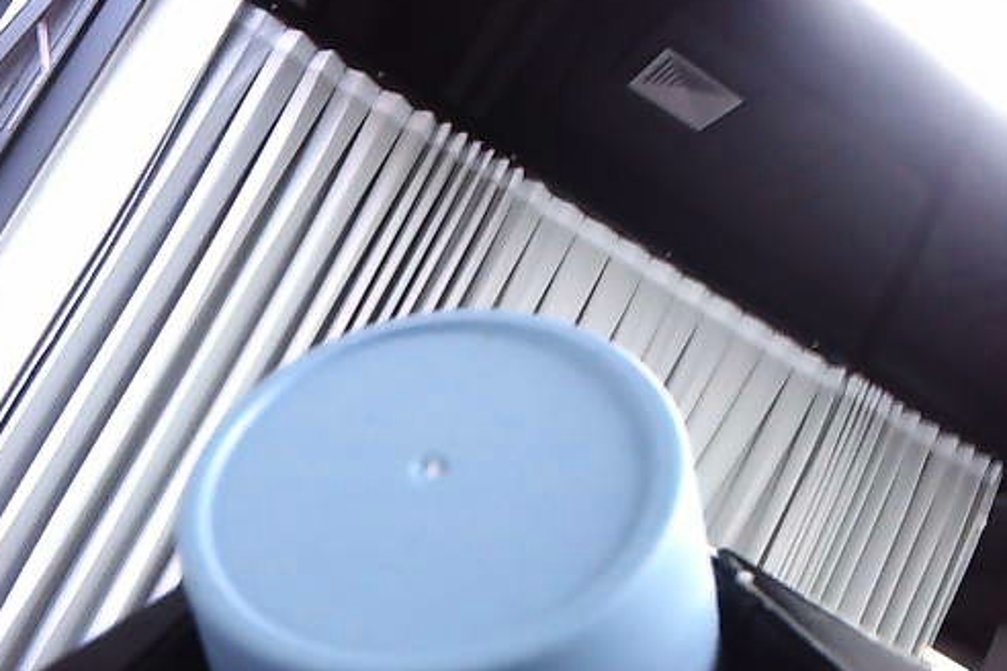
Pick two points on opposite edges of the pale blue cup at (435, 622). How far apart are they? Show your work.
Physical span ≈ 5.3 cm
Edge pixels: (208, 656), (712, 581)
Span in the image = sqrt((712 - 208)^2 + (656 - 581)^2) = 510 px
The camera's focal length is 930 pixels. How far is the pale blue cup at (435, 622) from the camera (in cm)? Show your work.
Distance from the camera = focal length * physical span / span in the image = 930 * 5.3 / 510 = 9.7 cm
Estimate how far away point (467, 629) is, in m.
0.086
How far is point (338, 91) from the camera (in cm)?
336.9
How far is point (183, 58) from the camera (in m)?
3.026
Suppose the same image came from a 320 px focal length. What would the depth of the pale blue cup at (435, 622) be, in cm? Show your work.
Distance from the camera = focal length * physical span / span in the image = 320 * 5.3 / 510 = 3.3 cm
